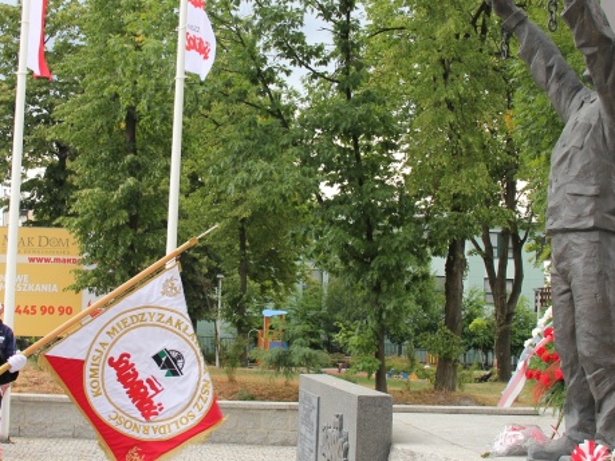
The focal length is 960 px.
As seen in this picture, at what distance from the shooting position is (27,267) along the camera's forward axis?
27.5 m

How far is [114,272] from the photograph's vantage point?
22896 mm

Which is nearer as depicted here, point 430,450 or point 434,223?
point 430,450

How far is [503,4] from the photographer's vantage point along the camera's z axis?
666 centimetres

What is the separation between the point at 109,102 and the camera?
22.4m

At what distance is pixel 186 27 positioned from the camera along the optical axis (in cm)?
1485

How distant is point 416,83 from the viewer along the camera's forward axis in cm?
1827

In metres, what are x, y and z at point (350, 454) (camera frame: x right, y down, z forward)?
(0.35, 1.83, 7.91)

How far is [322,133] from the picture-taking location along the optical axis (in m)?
17.3

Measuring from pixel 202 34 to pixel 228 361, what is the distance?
262 inches

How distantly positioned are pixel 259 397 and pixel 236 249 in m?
12.6

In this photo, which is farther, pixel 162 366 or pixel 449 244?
pixel 449 244

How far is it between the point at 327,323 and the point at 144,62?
26.8 meters

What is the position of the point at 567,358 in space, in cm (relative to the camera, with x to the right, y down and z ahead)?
(166, 82, 623)

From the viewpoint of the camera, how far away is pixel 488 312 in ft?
162

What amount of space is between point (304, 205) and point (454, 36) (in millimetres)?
4118

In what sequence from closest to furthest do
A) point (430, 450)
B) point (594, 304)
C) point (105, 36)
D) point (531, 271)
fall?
point (594, 304) < point (430, 450) < point (105, 36) < point (531, 271)

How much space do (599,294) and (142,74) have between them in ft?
46.5

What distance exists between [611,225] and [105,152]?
18755mm

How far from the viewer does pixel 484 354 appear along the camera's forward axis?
52.3m

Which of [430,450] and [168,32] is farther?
[168,32]

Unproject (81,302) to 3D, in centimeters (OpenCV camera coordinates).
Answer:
(-657, 208, 2780)

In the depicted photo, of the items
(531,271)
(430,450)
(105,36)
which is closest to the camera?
(430,450)
